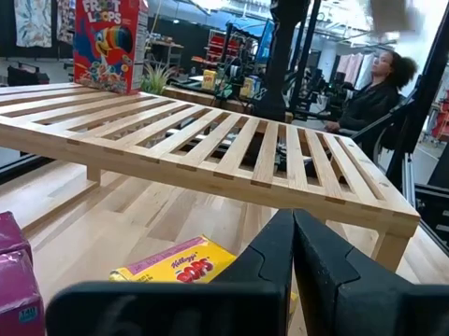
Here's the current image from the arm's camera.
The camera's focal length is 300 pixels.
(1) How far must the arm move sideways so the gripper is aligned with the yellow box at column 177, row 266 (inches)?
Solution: Left by 2.6 inches
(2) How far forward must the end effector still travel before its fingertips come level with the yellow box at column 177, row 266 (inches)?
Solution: About 2.3 inches
